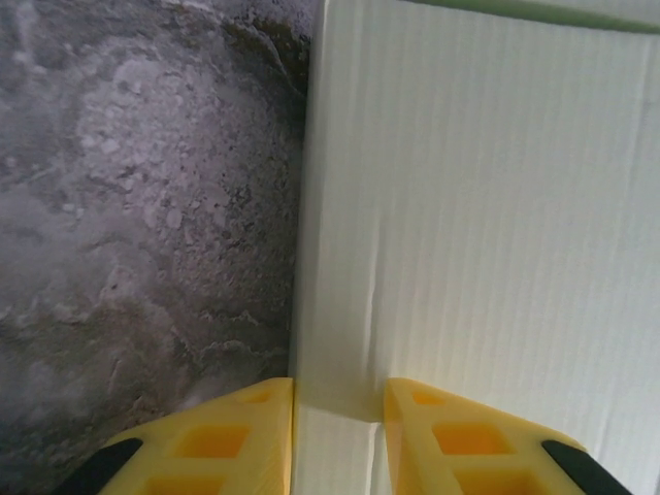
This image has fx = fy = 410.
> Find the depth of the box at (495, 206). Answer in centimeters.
9.0 cm
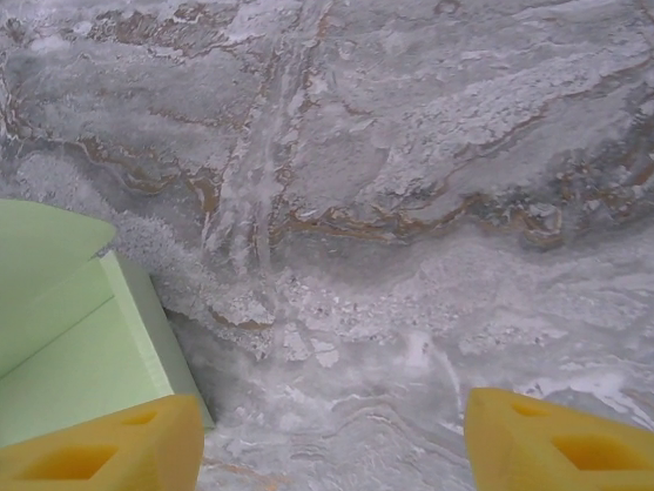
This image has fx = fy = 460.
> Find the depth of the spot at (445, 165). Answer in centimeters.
24.2 cm
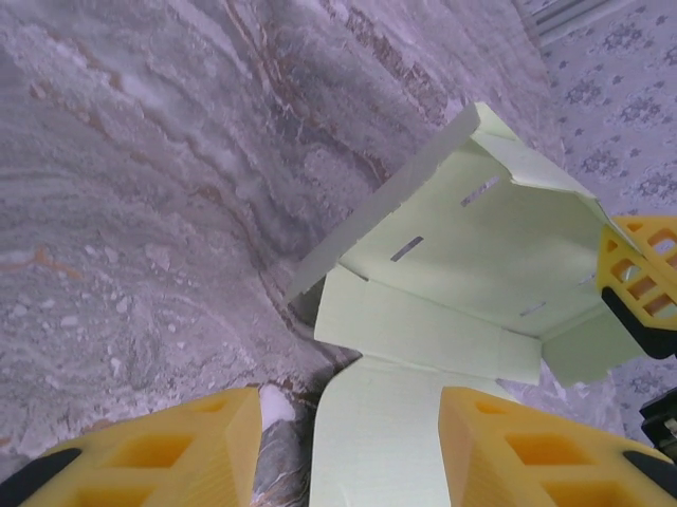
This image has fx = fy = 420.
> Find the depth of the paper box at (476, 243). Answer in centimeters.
20.8 cm
